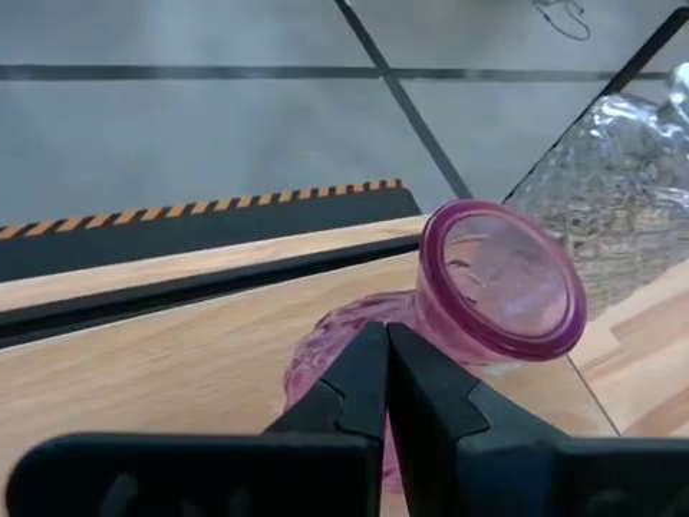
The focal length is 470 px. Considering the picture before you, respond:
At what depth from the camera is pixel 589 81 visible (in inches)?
100.08

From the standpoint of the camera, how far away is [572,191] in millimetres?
141

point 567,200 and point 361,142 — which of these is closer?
point 567,200

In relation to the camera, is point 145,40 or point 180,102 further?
point 145,40

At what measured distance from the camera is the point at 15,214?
1147mm

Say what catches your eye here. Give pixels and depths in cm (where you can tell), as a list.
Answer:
- pink vase [495, 289]
- pale board [101, 388]: 15.9 cm
- clear vase [632, 165]

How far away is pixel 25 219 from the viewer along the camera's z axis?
45.25 inches

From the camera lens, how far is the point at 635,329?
32.1 cm

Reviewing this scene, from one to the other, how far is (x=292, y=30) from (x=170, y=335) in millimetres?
2020

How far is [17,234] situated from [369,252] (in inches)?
45.72

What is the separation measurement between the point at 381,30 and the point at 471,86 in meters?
0.494

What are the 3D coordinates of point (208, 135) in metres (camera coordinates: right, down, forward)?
(-0.429, -0.389, 1.477)

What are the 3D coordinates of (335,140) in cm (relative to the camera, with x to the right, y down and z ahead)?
(-3.2, -41.6, 164.1)

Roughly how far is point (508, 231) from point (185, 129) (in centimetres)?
149.6

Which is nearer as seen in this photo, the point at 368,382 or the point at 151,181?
the point at 368,382

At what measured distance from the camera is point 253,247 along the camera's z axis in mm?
255

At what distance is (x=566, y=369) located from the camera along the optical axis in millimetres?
225

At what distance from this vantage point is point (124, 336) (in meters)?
0.171
